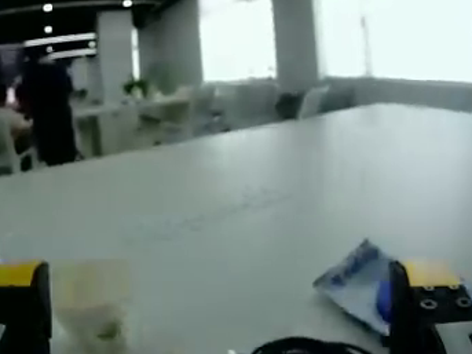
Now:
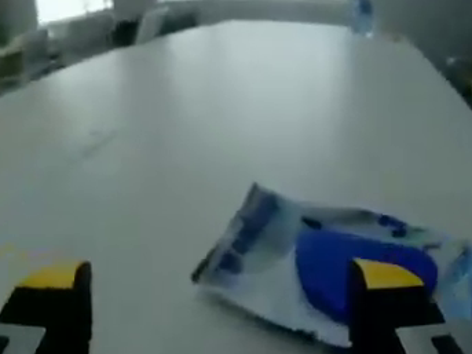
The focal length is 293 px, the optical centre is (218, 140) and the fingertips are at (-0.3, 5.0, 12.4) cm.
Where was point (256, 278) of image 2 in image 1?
[353, 292]
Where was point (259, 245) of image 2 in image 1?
[359, 274]
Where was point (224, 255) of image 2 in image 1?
[336, 275]
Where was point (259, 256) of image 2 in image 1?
[357, 281]
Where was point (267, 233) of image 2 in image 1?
[366, 268]
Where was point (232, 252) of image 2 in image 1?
[342, 275]
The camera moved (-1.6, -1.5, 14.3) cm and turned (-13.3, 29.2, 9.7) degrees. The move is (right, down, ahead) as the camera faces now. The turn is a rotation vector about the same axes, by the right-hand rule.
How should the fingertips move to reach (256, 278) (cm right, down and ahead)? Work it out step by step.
Match in image 1: (353, 292)
Lens distortion: too large to triangulate
Depth by eye ≈ 18.3 cm
Right of the camera ≈ 2.6 cm
Down from the camera ≈ 9.4 cm
From the fingertips = (right, down, depth) - fingertips = (2.6, 9.4, 18.3) - (-0.3, 5.0, 12.4) = (2.9, 4.4, 5.9) cm
If I closed now, would that point be between the fingertips? no
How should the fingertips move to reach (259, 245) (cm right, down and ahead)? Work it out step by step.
Match in image 1: (359, 274)
Lens distortion: too large to triangulate
Depth by eye ≈ 20.1 cm
Right of the camera ≈ 3.0 cm
Down from the camera ≈ 7.6 cm
From the fingertips = (right, down, depth) - fingertips = (3.0, 7.6, 20.1) - (-0.3, 5.0, 12.4) = (3.3, 2.6, 7.7) cm
If I closed now, would that point be between the fingertips? no
